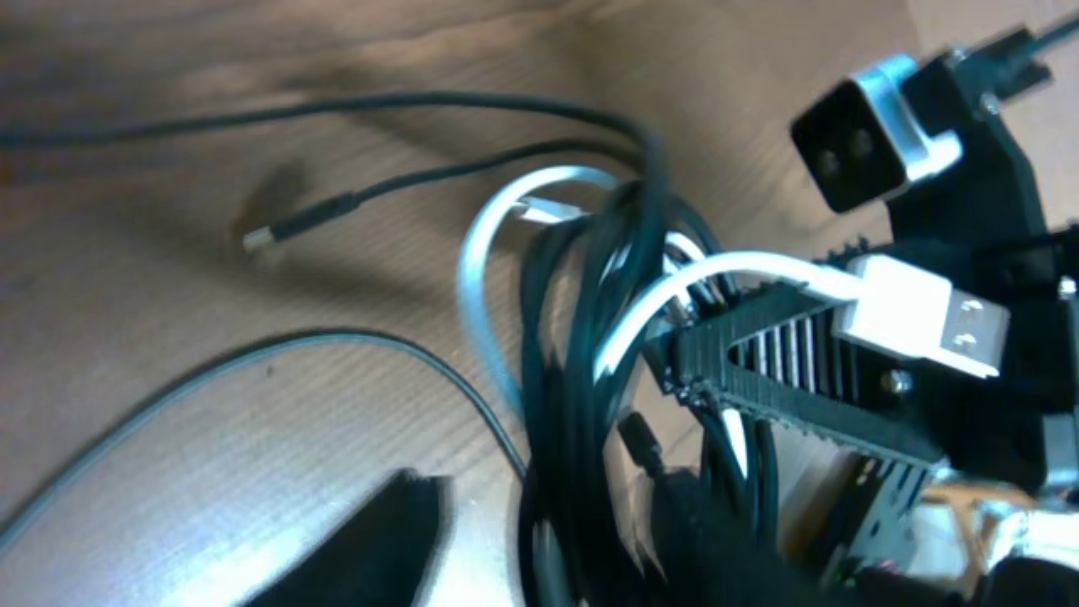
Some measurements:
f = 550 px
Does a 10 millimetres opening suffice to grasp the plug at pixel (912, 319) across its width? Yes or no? no
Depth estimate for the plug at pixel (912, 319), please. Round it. Roughly 15 centimetres.
